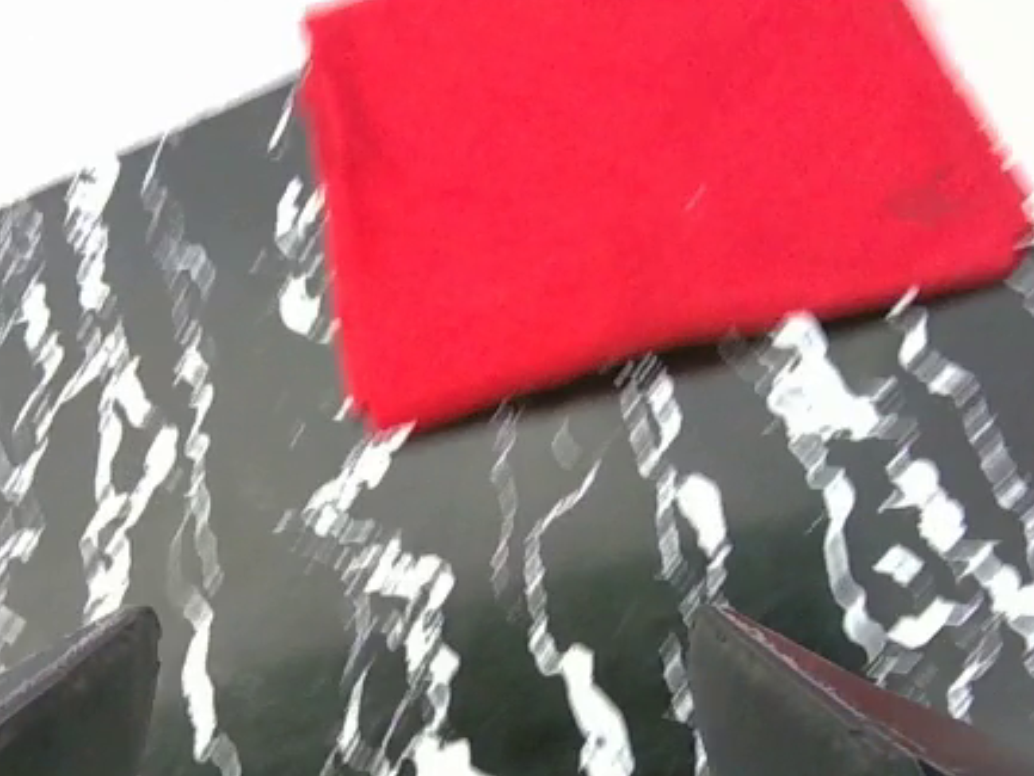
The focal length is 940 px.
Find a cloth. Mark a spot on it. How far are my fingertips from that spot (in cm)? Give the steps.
Where the fingertips would meet: at (418, 631), depth ≈ 14.9 cm
Cloth: at (607, 142), depth ≈ 37.2 cm
Ahead = object depth − fingertip depth = 37.2 − 14.9 = 22.3 cm
Right of the fingertips ≈ 7.3 cm
Down from the fingertips ≈ -16.6 cm
Distance = √(ahead² + right² + down²) = √(22.3² + 7.3² + (-16.6)²) = 28.7 cm
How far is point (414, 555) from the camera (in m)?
0.352
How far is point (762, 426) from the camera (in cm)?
32.9
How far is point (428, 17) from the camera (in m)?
0.409
